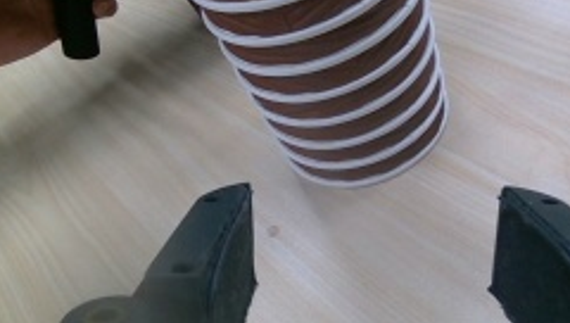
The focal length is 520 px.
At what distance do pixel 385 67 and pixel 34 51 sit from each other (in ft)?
0.829

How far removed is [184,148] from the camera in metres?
0.308

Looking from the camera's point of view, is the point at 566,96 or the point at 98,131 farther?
the point at 98,131

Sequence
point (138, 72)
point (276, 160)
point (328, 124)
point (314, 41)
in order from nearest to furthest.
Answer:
point (314, 41) → point (328, 124) → point (276, 160) → point (138, 72)

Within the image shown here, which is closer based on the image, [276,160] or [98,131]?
[276,160]

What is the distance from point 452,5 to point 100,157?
0.232m

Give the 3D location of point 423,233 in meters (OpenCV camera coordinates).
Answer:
(0.059, 0.030, 0.212)

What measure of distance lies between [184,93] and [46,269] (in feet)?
0.437

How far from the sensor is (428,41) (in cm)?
21.4

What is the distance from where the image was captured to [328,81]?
0.195m

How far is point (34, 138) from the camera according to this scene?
379 millimetres

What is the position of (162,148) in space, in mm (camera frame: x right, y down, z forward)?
(-72, -7, 317)

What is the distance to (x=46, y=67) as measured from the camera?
0.444 m

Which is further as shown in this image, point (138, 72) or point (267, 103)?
point (138, 72)

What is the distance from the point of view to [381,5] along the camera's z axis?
182 millimetres

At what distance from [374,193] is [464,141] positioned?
0.048m

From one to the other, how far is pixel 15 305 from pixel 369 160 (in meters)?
0.201

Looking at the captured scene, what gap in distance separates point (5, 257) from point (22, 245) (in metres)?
0.012

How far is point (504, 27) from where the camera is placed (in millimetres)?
270

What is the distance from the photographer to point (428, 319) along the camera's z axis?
0.188m

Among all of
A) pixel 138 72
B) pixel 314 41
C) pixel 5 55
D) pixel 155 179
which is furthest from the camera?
pixel 138 72

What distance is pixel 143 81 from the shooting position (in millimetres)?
371

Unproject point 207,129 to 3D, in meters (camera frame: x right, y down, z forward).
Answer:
(-0.044, -0.018, 0.311)
